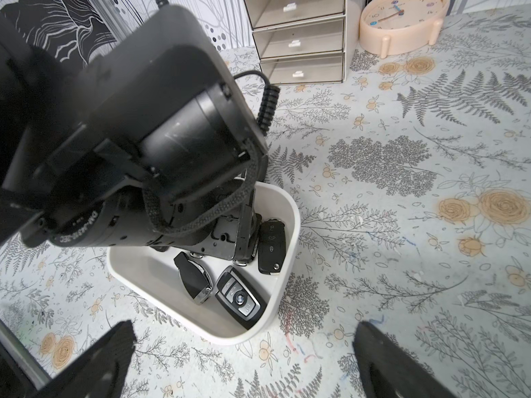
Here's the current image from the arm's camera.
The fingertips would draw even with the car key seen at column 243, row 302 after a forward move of 0.12m.
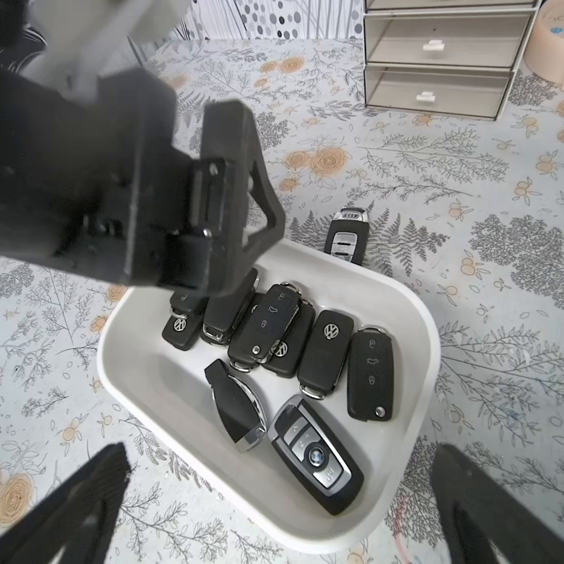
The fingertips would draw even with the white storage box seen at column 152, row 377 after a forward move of 0.17m.
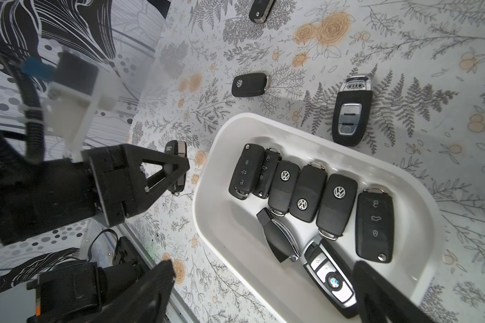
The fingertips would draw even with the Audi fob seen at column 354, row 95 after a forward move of 0.17m.
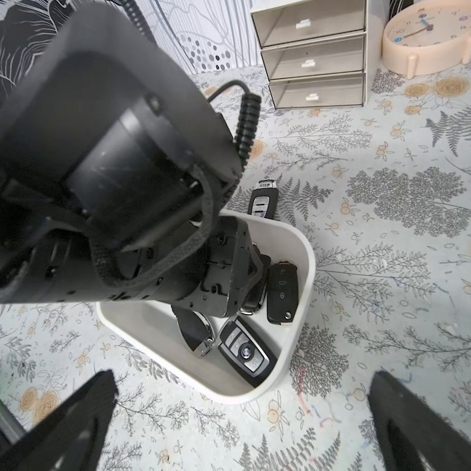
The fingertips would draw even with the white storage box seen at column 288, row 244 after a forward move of 0.20m.
